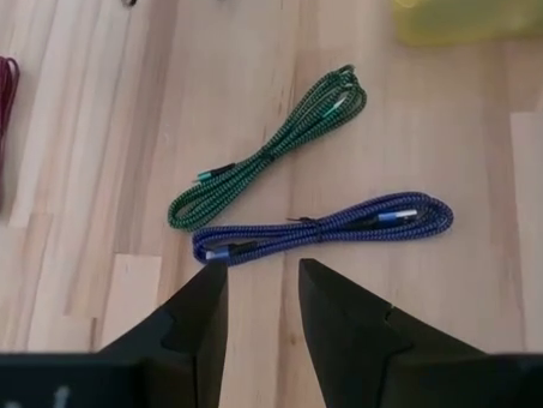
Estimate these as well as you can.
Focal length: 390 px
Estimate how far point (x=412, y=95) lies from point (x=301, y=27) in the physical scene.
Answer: ~0.105 m
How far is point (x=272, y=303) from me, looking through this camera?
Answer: 0.263 m or so.
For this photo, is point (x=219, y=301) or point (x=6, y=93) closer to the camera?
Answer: point (x=219, y=301)
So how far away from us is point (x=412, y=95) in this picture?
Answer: It's 0.280 m away.
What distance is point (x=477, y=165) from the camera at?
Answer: Maybe 0.260 m.
